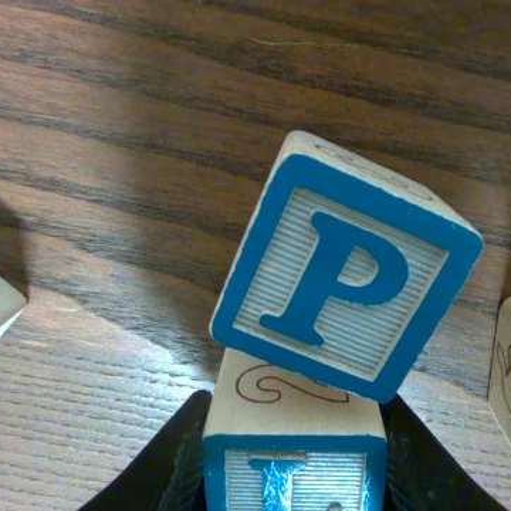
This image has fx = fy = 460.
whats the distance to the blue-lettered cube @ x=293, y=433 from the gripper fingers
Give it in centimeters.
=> Something like 2.6 cm.
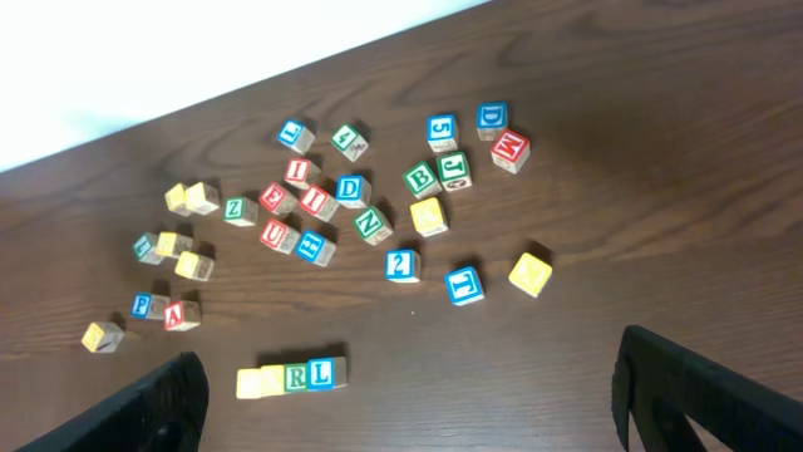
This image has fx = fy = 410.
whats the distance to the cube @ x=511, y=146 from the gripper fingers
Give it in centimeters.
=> Something like 36.7 cm.
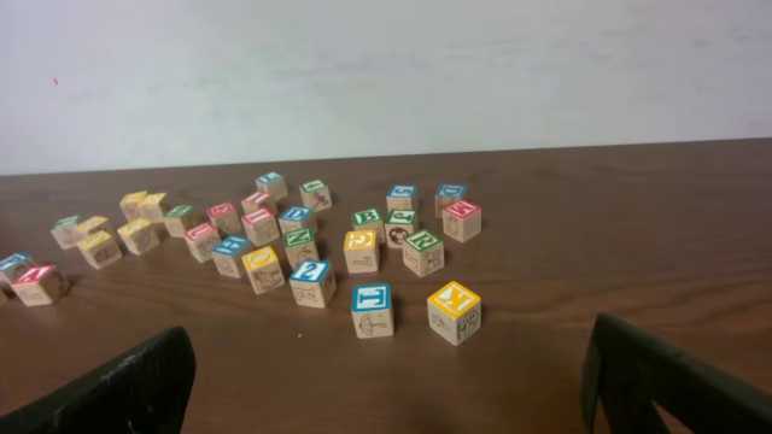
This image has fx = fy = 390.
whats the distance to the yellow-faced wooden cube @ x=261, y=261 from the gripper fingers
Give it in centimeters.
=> Something like 30.0 cm.
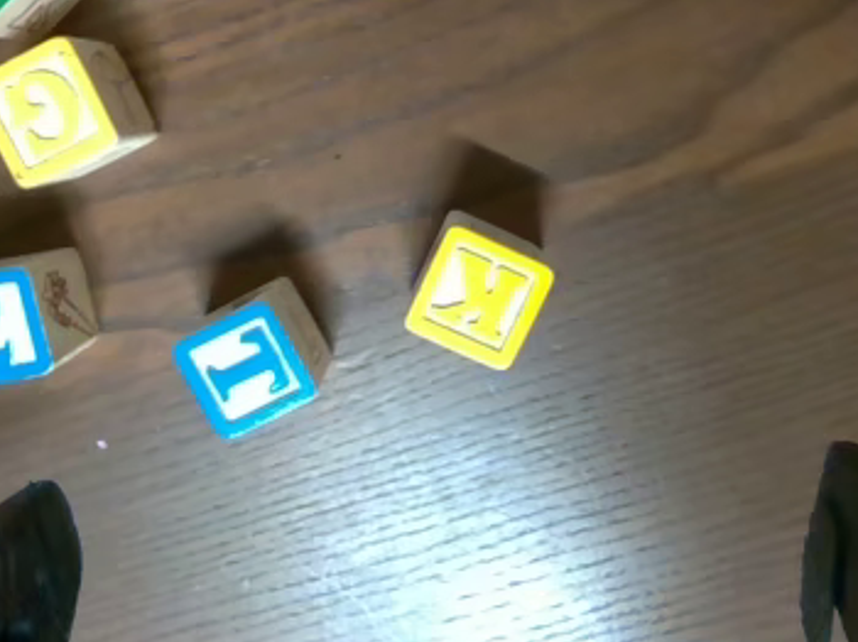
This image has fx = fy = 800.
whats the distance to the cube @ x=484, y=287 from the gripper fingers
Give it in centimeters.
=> Something like 11.3 cm.
